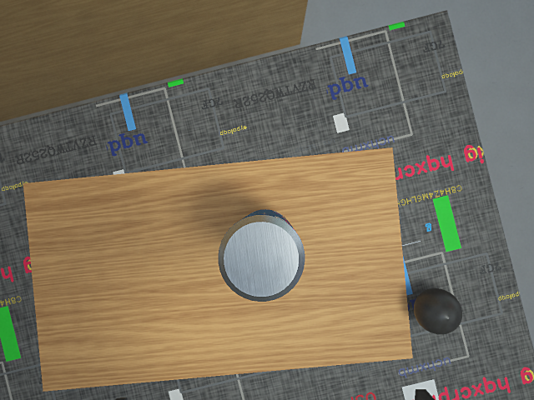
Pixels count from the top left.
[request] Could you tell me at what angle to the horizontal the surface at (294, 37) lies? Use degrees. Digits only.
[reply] 90
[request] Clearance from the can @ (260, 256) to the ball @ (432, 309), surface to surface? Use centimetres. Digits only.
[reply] 12.1
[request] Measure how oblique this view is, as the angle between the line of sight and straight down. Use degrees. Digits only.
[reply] 1
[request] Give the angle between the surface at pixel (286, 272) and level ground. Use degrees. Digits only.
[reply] 0
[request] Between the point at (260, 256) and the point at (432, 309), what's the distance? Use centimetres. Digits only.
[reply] 18.5
